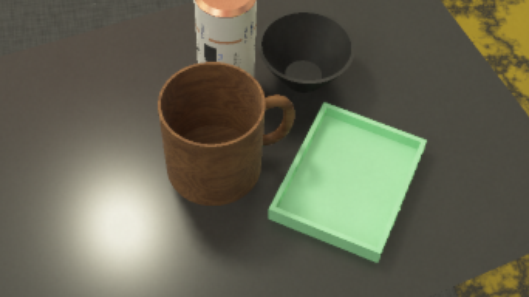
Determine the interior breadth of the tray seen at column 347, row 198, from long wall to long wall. 9.4 centimetres
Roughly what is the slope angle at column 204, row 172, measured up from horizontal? 89 deg
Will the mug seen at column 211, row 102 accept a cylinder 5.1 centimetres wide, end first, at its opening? yes
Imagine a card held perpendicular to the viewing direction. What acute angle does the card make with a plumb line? 56 deg
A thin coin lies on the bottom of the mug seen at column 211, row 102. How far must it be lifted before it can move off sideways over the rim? 8.8 centimetres
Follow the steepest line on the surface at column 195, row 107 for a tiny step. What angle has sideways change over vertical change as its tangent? 1 deg
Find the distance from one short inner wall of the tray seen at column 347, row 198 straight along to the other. 12.0 centimetres
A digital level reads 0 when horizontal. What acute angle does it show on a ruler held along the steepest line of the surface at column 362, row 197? 0 deg
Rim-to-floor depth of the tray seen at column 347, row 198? 1.3 centimetres
